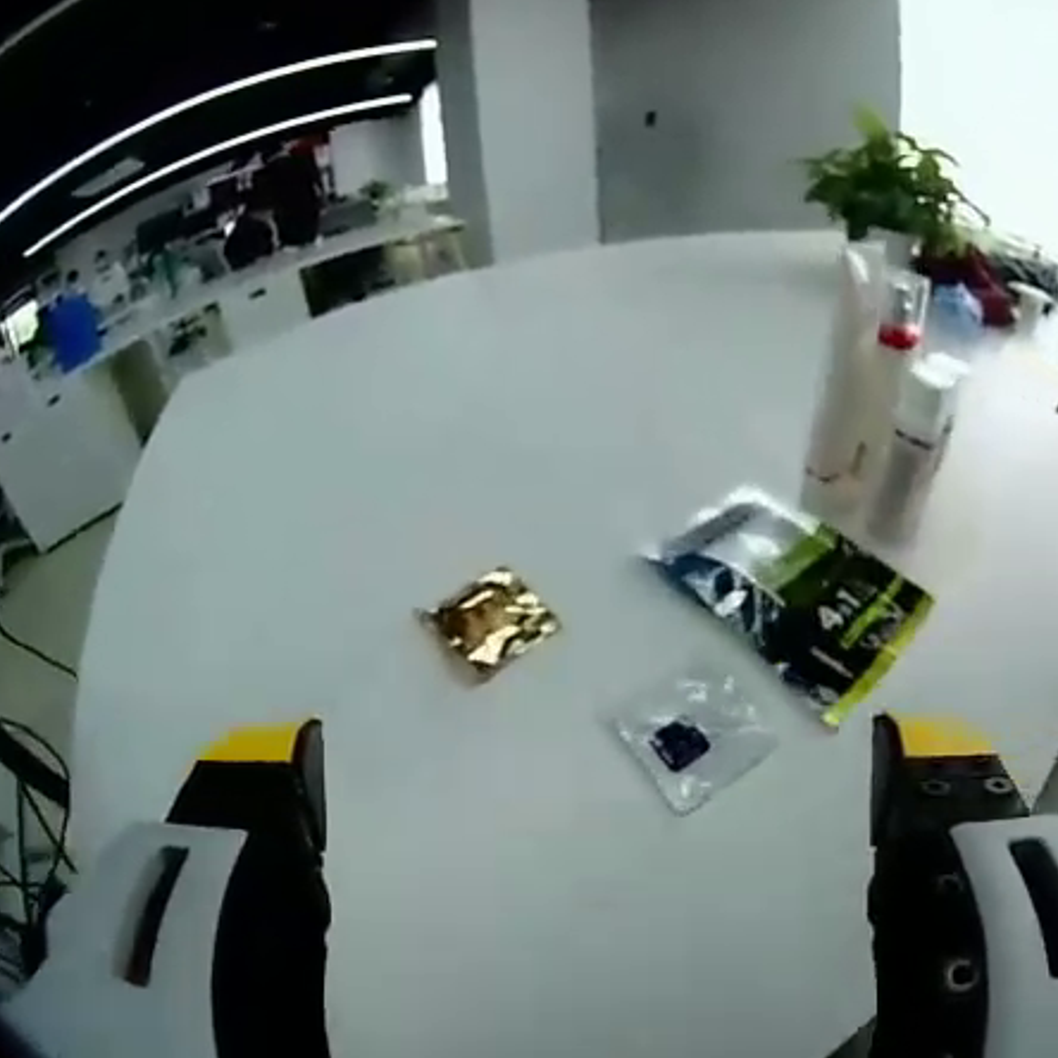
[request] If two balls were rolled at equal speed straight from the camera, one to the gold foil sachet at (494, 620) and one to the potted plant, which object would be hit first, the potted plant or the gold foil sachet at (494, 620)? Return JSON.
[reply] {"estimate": "the gold foil sachet"}
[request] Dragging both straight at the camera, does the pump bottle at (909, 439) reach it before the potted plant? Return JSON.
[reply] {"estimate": "yes"}
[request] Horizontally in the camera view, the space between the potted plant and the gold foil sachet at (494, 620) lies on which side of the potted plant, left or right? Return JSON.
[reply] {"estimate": "left"}
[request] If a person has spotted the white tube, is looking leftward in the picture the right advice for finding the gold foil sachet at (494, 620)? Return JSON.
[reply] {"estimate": "yes"}
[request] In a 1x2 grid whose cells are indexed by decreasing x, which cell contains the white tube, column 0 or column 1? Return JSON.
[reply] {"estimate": "column 0"}
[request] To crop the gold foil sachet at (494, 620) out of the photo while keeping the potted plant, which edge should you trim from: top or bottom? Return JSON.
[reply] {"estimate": "bottom"}
